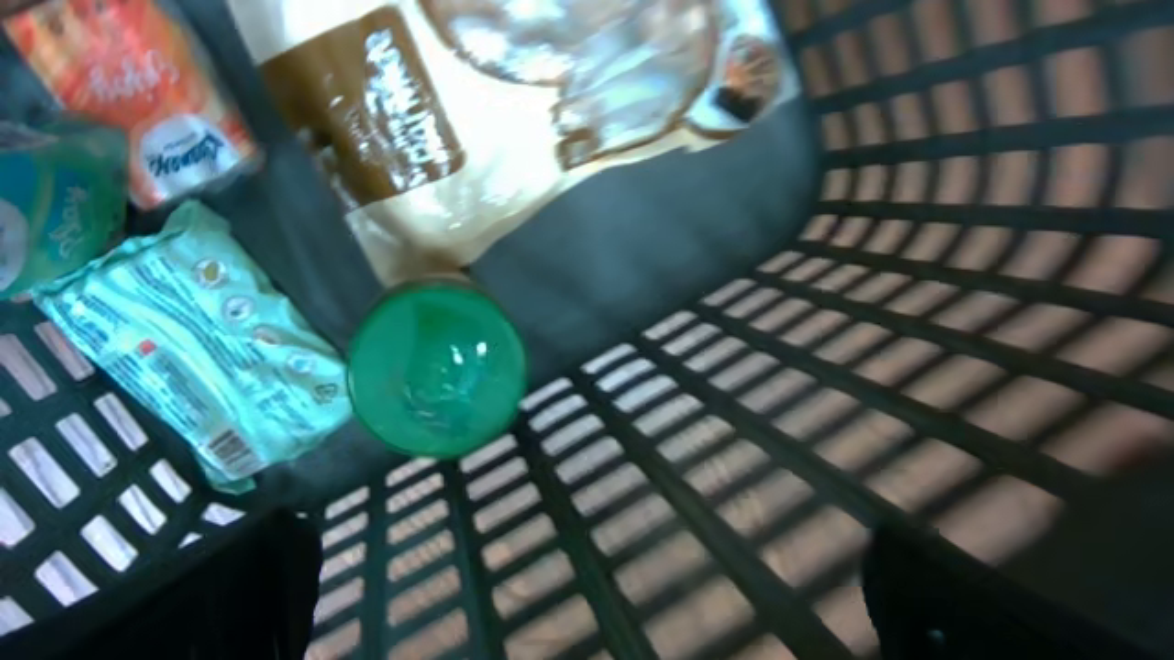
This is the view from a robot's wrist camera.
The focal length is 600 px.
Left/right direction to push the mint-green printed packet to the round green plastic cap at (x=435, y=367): right.
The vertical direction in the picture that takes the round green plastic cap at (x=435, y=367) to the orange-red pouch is up.
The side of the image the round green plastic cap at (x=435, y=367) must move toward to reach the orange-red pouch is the left.
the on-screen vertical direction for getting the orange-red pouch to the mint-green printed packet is down
